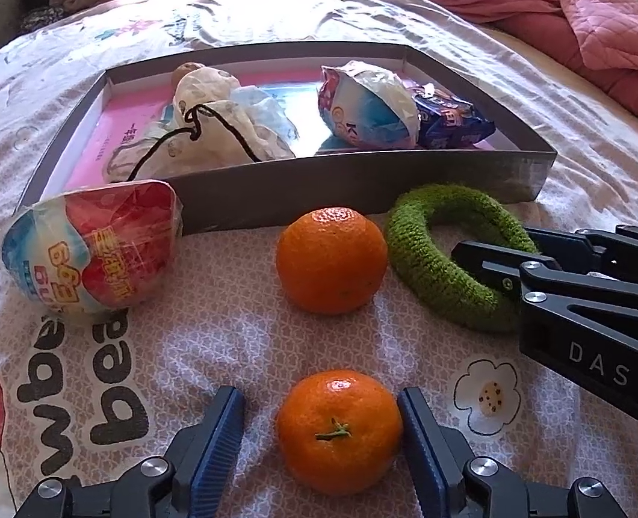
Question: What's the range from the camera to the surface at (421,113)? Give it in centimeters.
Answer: 21.6 cm

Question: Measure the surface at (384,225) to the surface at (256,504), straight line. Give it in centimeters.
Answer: 13.0 cm

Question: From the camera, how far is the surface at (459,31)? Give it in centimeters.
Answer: 51.8 cm

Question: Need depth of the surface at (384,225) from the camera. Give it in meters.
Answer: 0.173 m

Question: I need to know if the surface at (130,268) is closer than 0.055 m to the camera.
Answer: no

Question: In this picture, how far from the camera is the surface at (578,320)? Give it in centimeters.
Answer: 7.9 cm

